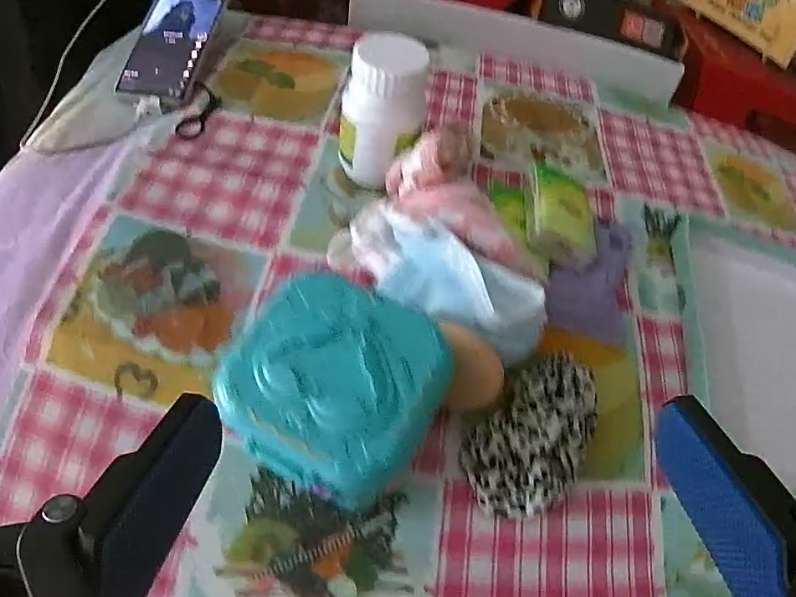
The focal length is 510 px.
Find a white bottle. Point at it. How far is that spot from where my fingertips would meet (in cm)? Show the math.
Where the fingertips would meet: at (433, 386), depth ≈ 13.1 cm
White bottle: at (383, 109), depth ≈ 31.6 cm
Ahead = object depth - fingertip depth = 31.6 - 13.1 = 18.5 cm
Right of the fingertips ≈ -3.2 cm
Down from the fingertips ≈ -12.6 cm
Straight-line distance = √(ahead² + right² + down²) = √(18.5² + (-3.2)² + (-12.6)²) = 22.6 cm
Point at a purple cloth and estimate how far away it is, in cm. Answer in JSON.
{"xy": [593, 285], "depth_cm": 32.2}
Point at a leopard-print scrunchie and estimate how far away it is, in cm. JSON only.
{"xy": [534, 460], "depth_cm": 23.4}
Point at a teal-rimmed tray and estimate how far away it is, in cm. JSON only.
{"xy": [689, 314], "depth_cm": 32.0}
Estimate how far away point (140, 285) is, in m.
0.276
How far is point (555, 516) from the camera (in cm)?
24.2
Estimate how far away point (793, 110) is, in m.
0.588
